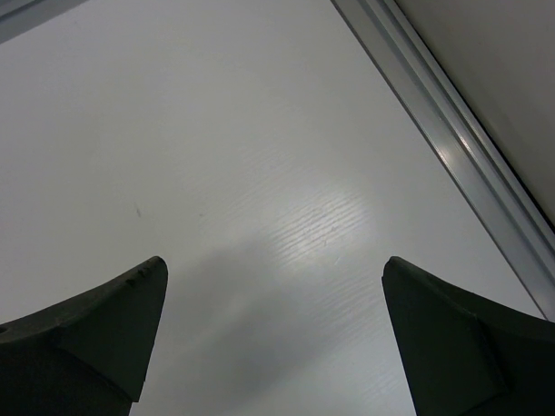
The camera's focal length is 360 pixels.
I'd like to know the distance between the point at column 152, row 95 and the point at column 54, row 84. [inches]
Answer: 3.8
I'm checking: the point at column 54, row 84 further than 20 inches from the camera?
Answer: no
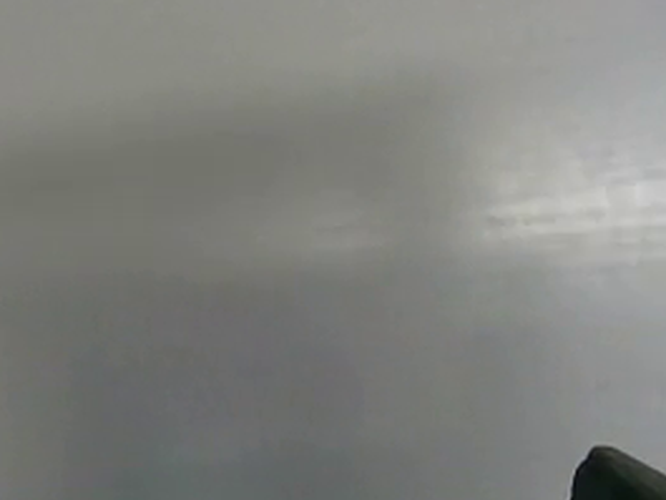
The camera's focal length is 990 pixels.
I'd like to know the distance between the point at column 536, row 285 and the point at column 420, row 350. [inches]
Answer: 1.3
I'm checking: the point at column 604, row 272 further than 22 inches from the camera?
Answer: no
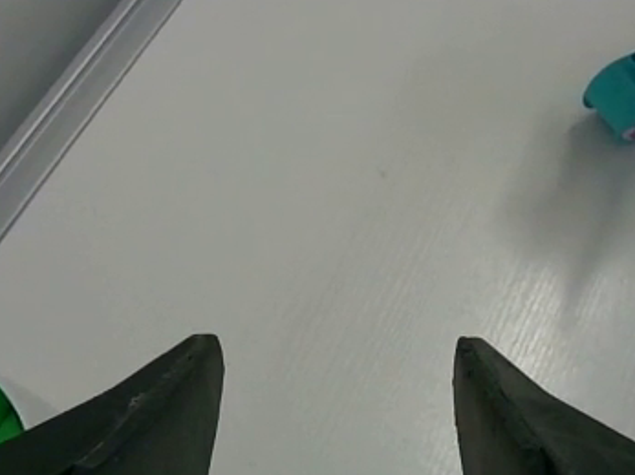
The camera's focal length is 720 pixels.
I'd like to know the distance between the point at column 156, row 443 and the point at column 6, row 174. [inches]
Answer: 16.0
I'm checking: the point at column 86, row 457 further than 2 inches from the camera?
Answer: yes
